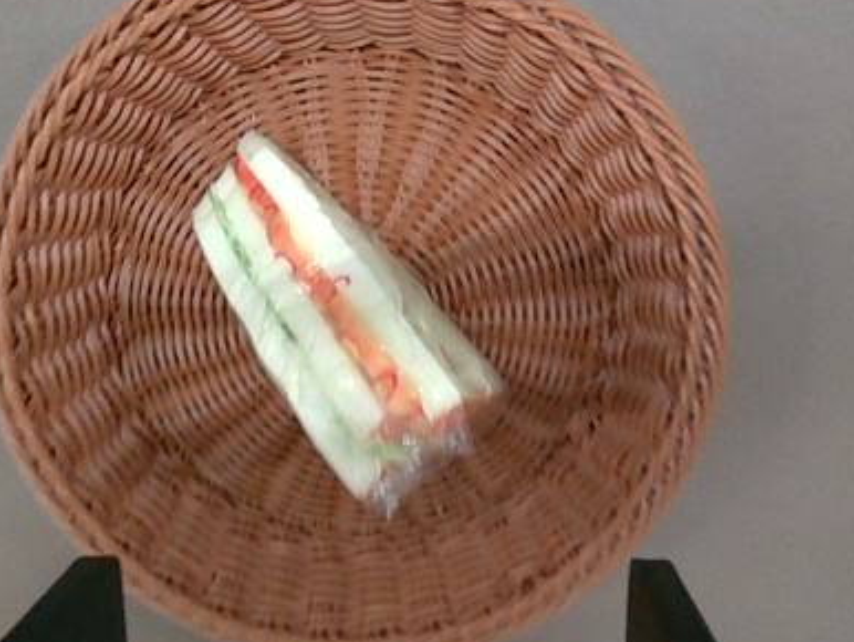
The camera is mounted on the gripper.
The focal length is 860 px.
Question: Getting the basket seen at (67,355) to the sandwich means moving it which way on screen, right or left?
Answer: Right.

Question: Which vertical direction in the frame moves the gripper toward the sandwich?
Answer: Up.

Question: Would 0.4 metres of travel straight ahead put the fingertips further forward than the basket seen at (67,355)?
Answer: Yes.

